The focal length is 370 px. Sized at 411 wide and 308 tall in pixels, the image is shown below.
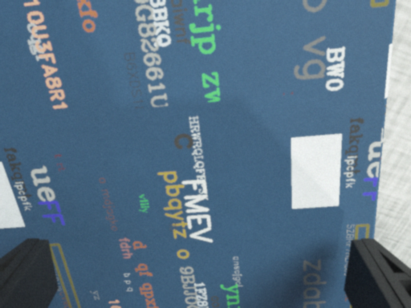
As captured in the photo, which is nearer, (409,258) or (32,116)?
(32,116)

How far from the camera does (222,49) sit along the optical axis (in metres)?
0.077

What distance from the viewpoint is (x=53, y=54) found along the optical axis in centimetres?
7.9

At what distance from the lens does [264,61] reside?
0.255 ft

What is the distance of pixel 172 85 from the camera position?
81mm

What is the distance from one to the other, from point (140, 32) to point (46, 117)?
0.030m

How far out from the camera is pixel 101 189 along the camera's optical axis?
9.2 cm

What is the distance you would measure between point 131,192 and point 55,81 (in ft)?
0.102

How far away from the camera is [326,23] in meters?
0.074

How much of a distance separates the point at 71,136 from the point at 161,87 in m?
0.025

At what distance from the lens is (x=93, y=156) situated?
8.8cm

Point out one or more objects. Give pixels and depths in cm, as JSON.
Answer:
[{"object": "box", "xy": [194, 146], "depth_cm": 8.6}]

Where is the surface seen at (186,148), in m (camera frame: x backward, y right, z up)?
(-0.087, -0.005, 0.001)

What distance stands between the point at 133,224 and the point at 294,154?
4.4 centimetres

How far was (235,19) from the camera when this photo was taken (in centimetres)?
7.5

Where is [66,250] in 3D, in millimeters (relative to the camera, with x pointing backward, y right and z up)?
(-100, -37, -26)

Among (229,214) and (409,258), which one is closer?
(229,214)

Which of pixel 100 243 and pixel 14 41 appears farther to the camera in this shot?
pixel 100 243
